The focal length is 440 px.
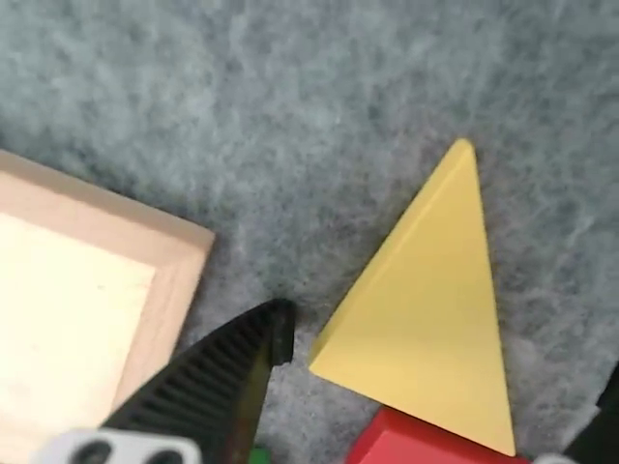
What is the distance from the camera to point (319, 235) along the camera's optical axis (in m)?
0.112

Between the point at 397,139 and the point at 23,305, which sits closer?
the point at 397,139

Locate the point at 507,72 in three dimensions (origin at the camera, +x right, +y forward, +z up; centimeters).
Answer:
(4.3, 9.3, 3.3)

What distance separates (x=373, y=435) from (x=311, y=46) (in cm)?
11.0

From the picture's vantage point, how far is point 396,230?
0.345ft

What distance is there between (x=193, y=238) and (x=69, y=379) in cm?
7.0

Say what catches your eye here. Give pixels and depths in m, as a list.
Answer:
- yellow triangle (425, 308): 0.109 m

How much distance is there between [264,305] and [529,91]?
7.8 centimetres

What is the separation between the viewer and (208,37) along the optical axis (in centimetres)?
9.3

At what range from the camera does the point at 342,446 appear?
0.145 meters

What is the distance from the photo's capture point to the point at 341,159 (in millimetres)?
103

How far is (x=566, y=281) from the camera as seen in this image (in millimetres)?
116

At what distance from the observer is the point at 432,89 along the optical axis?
3.76 inches

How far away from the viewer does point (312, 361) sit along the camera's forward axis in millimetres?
120

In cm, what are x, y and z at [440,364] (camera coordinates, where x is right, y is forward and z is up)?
(3.6, 11.7, -3.6)

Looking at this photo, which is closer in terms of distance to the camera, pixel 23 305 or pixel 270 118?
pixel 270 118

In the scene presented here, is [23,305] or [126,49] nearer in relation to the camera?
[126,49]

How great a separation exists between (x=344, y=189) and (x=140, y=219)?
4.8 cm
